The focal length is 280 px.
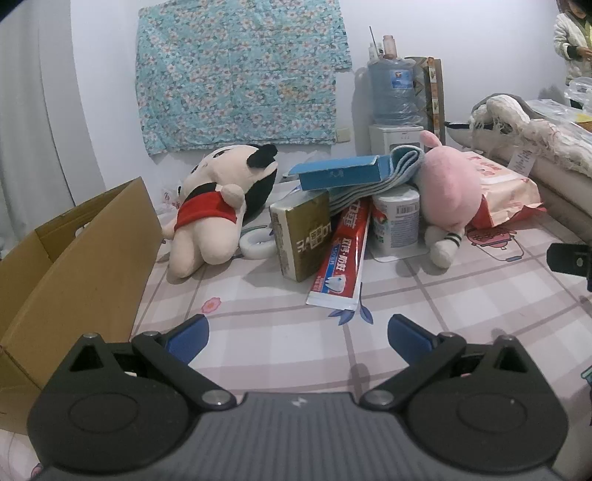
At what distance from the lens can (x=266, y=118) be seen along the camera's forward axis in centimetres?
153.3

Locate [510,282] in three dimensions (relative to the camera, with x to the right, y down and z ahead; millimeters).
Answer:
(192, 24, 192)

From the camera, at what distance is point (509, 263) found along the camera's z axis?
8.33 inches

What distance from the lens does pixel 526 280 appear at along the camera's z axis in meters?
0.188

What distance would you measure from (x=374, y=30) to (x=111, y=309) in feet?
5.977

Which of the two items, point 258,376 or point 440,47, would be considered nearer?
point 258,376

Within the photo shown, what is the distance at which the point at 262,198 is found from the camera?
1.219ft

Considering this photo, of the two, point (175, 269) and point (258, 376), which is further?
point (175, 269)

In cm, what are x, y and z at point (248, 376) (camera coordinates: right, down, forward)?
(-3.3, 8.4, 17.7)

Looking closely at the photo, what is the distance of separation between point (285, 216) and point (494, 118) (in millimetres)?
420

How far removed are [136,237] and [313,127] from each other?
149.9 cm

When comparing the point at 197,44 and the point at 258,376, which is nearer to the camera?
the point at 258,376

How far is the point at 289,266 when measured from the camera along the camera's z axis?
9.94 inches

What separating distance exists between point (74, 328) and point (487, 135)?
0.624m

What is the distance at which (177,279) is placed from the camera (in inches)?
12.29

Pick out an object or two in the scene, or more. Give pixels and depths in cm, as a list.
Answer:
- blue cardboard box [340, 177]: 21.6 cm
- pink checked bedsheet [426, 315]: 19.2 cm

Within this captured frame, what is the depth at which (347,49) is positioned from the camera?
1311mm

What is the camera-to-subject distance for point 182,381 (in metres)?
0.067
